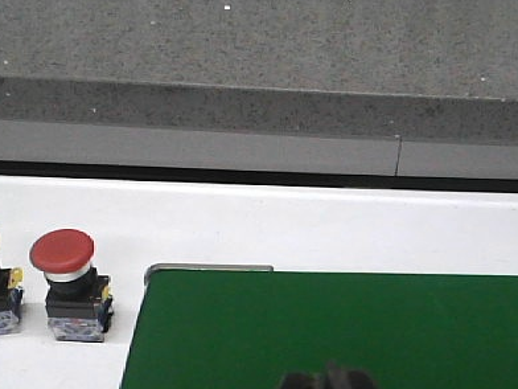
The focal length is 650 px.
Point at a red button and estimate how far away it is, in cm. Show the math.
Pixel: (65, 249)
Opposite edges: (31, 251), (93, 251)
Size in the image = 93 − 31 = 62 px
Real size ≈ 3.7 cm
Distance = focal length × real size ÷ size in the image = 650 × 3.7 ÷ 62 = 38.8 cm
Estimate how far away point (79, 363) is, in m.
0.436
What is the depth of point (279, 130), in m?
0.547
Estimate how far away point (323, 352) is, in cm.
36.2
